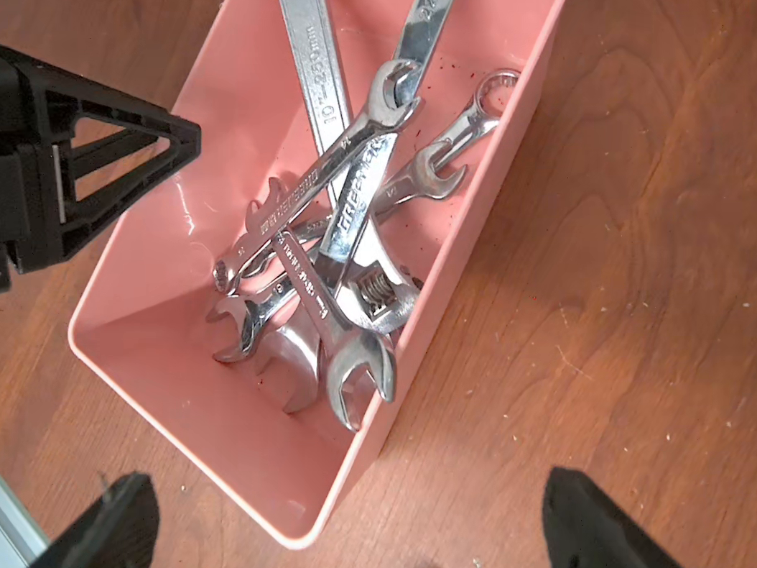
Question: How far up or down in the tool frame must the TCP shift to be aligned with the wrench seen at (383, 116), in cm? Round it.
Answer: 3 up

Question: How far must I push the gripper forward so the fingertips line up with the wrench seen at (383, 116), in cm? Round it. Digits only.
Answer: 15

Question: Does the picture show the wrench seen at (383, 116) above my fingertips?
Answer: yes

